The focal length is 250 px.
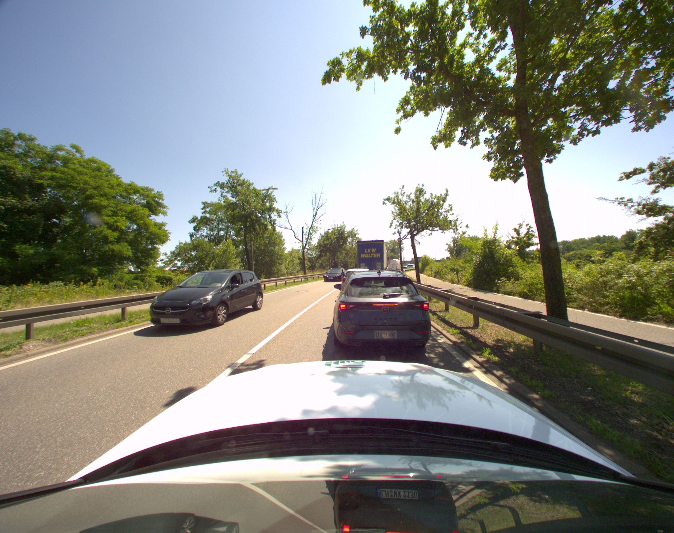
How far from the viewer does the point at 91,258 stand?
64.5 ft

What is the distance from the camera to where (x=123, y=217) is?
802 inches

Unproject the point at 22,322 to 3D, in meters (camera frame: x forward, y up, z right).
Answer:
(4.73, -1.06, -5.99)

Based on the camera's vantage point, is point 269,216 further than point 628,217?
Yes

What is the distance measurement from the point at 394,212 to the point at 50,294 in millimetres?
19374

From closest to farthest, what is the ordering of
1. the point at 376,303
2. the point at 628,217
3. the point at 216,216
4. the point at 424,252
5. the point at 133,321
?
1. the point at 376,303
2. the point at 133,321
3. the point at 628,217
4. the point at 424,252
5. the point at 216,216

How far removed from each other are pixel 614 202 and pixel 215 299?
16860mm

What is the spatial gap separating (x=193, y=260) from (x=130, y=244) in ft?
33.4

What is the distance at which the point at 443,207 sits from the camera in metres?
16.2

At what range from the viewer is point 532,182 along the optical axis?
174 inches

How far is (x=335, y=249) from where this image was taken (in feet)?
133

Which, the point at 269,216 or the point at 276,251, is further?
the point at 276,251

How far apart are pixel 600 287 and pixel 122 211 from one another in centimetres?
2692

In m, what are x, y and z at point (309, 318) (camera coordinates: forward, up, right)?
(7.57, -1.58, -0.96)

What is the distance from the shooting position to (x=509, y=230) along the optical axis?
17.8m

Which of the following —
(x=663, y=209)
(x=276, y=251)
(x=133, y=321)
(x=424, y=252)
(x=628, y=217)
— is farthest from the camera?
(x=424, y=252)

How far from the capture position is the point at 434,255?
117ft

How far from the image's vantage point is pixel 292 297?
13.1m

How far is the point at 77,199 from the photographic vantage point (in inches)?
697

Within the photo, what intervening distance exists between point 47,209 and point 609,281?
29046 mm

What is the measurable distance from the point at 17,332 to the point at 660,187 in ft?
65.7

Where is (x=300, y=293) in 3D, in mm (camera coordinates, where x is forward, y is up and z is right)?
(14857, -1657, -2423)

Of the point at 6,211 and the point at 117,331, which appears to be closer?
the point at 117,331
